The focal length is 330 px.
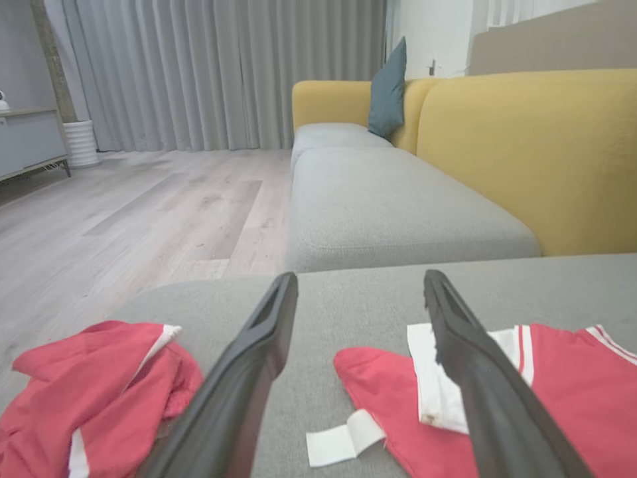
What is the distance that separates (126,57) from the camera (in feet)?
11.197

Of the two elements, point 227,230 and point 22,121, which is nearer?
point 227,230

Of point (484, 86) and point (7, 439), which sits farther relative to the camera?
point (484, 86)

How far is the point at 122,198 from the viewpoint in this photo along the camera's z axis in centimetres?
215.0

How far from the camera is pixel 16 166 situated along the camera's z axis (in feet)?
7.206

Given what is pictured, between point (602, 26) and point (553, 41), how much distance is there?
0.703 ft

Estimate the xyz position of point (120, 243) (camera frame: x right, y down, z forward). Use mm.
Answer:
(-865, 24, 1522)

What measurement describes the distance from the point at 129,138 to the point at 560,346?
426.7 centimetres

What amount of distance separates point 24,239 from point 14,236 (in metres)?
0.086

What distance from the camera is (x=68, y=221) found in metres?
1.802

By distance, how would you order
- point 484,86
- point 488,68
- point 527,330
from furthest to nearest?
point 488,68, point 484,86, point 527,330

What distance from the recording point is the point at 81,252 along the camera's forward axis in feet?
4.800

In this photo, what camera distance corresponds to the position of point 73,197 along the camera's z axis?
7.195ft

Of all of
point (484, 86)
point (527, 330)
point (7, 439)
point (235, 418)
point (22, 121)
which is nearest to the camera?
point (235, 418)

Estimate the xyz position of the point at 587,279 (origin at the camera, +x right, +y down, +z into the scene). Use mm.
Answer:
(382, 57, 410)

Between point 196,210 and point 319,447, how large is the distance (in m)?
1.831

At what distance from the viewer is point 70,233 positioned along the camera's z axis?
5.424 ft

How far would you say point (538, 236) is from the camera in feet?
2.390

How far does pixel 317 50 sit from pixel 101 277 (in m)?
3.113

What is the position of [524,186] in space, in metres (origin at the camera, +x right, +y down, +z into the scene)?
(0.531, -0.138, 0.780)

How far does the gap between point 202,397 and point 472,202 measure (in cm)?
87.3

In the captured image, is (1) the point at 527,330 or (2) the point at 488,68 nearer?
(1) the point at 527,330

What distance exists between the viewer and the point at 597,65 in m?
0.881
